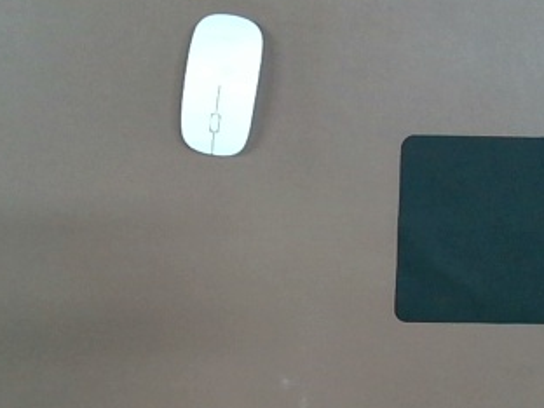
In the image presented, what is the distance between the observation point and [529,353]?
58.9 cm

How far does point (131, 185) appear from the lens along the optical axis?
0.581 meters

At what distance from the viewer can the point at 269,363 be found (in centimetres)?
59.9

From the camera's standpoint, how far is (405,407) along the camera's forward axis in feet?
1.970

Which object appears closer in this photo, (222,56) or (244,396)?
(222,56)

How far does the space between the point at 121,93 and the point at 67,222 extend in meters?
0.121

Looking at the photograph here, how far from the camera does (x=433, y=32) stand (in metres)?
0.553

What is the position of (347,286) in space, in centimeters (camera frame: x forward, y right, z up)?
(58.6, 6.6, -7.3)

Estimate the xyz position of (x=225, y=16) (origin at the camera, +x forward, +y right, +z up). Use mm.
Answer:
(554, -37, 151)

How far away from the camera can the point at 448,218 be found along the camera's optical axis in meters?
0.574

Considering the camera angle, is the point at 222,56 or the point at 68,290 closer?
the point at 222,56

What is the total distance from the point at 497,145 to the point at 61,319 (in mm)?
407

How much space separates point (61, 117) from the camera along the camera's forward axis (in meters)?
0.575

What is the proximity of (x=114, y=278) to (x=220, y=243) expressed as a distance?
0.099 metres

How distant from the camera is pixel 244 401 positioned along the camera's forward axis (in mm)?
605

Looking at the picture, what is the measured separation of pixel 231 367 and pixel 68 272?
165mm

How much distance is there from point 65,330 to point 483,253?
0.374m

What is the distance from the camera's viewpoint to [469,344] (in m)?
0.590

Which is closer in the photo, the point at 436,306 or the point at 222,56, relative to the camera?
the point at 222,56

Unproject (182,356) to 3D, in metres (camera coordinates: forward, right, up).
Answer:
(0.601, -0.080, -0.137)

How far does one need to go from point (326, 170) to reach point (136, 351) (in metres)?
0.233
